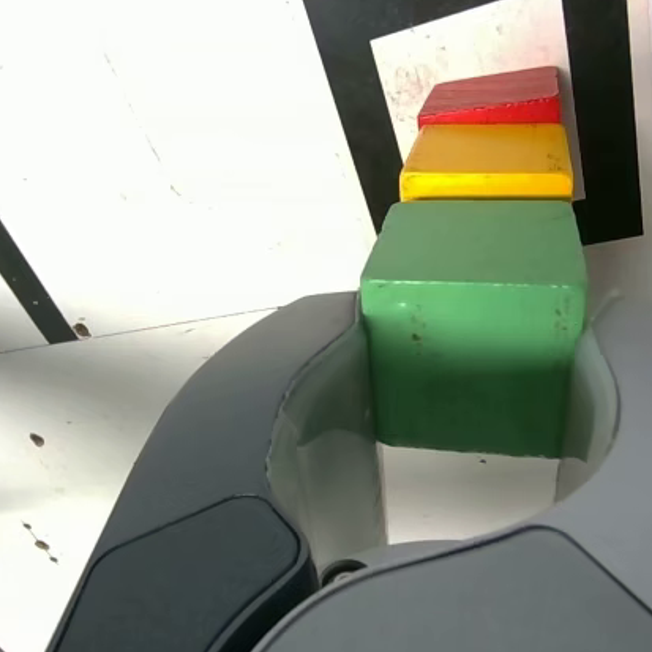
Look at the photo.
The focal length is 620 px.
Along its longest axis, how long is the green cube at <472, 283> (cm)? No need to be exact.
5 centimetres
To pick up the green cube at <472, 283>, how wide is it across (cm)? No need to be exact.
4 centimetres
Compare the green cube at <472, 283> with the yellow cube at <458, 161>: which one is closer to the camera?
the green cube
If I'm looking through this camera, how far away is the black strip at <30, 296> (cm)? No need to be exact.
30 centimetres
